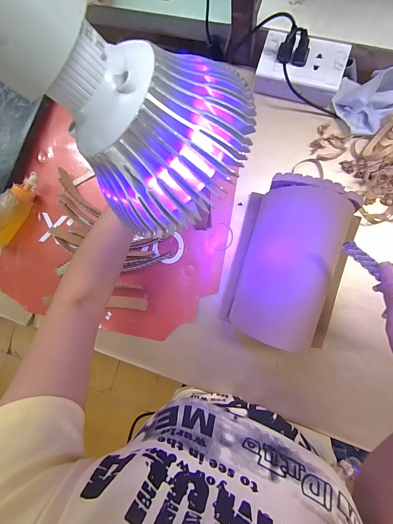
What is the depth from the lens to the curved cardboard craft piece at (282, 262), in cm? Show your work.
Edges: (312, 176), (264, 344)
True span across the view ≈ 23.4 cm
Span in the image = √((312 − 264)² + (344 − 176)²) = 175 px
Focal length ≈ 250 px
Distance = focal length × true span / span in the image = 250 × 23.4 / 175 = 33.4 cm
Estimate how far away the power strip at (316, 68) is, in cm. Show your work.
Edges: (258, 61), (342, 78)
True span across the view ≈ 12.9 cm
Span in the image = √((342 − 258)² + (78 − 61)²) = 86 px
Distance = focal length × true span / span in the image = 250 × 12.9 / 86 = 37.5 cm
